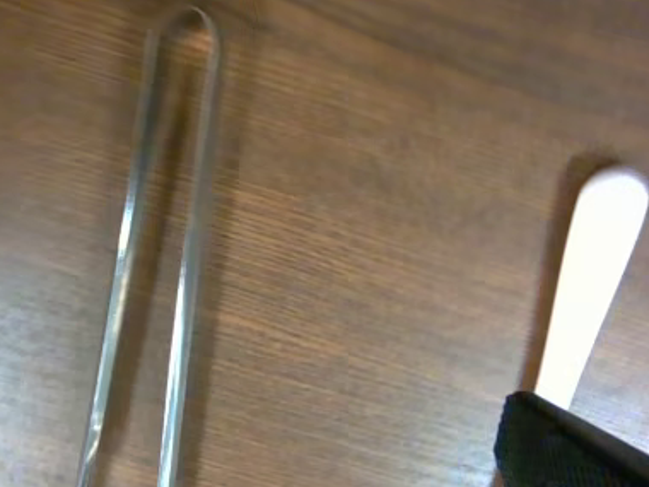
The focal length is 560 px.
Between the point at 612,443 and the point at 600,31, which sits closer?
the point at 612,443

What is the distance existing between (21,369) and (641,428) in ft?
0.766

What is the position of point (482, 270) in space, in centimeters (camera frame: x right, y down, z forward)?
(5.4, 0.9, 20.4)

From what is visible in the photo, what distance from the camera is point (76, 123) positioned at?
0.594ft

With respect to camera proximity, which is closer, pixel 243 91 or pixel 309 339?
pixel 243 91

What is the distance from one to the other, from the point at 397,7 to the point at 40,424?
20.3 centimetres

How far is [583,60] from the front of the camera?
188 mm

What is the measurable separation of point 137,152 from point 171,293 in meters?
0.052

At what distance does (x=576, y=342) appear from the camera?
0.693ft

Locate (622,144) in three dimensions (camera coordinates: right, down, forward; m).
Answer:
(0.096, -0.033, 0.196)

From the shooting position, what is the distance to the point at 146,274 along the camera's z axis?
0.196 m

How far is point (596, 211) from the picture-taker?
0.652 ft

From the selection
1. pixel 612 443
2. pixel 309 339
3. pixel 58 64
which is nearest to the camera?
pixel 612 443

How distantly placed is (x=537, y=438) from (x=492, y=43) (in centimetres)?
13.5

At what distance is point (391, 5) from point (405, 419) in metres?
0.147

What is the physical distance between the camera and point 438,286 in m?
0.204

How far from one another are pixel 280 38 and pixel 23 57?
88mm

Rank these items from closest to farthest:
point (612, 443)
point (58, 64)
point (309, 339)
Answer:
point (612, 443) → point (58, 64) → point (309, 339)

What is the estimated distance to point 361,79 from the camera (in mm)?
185

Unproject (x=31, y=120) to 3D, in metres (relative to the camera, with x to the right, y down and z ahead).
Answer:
(-0.102, -0.043, 0.180)

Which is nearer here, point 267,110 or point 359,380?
point 267,110

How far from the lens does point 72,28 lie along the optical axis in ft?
0.569

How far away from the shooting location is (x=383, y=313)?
0.673 ft
